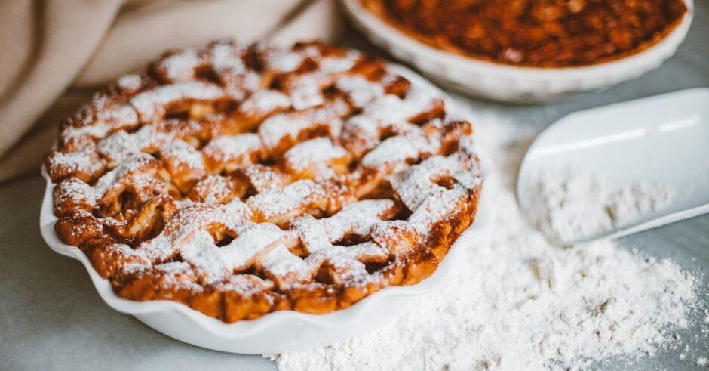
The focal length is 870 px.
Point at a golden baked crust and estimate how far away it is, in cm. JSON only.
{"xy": [265, 180], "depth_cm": 51.1}
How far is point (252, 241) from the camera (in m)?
0.471
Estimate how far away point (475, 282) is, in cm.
54.6
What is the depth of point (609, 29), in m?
0.646
